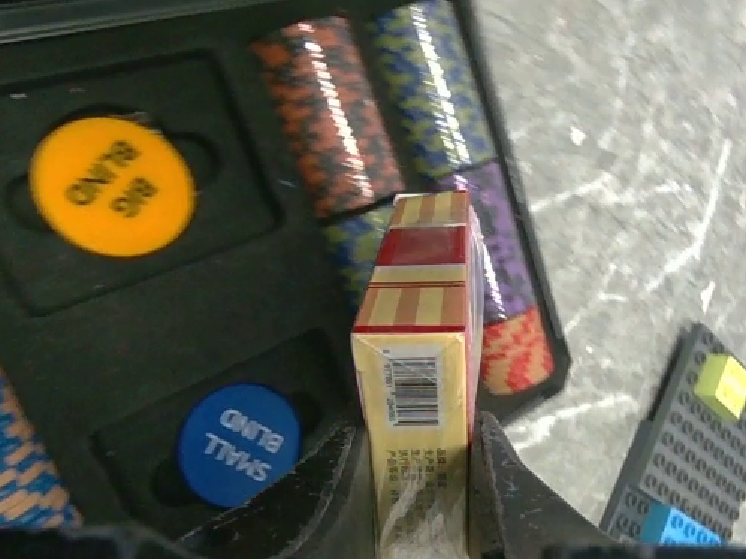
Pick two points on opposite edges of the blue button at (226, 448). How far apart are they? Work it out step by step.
Real size ≈ 4.7 cm
Opposite edges: (185, 478), (288, 405)
Size in the image = √((288 − 185)² + (478 − 405)²) = 126 px
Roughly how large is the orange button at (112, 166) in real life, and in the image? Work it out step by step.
Real size ≈ 4.7 cm
Opposite edges: (112, 118), (112, 254)
Size in the image = 254 − 118 = 136 px
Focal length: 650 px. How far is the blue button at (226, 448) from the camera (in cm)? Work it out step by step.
Distance from the camera = focal length × real size / size in the image = 650 × 4.7 / 126 = 24.2 cm
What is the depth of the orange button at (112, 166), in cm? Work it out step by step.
Distance from the camera = focal length × real size / size in the image = 650 × 4.7 / 136 = 22.5 cm
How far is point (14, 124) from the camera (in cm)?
20.2
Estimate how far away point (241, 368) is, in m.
0.248
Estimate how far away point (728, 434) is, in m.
0.489
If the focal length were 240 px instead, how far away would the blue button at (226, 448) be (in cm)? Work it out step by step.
Distance from the camera = focal length × real size / size in the image = 240 × 4.7 / 126 = 9.0 cm
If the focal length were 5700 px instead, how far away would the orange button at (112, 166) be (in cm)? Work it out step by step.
Distance from the camera = focal length × real size / size in the image = 5700 × 4.7 / 136 = 197.0 cm
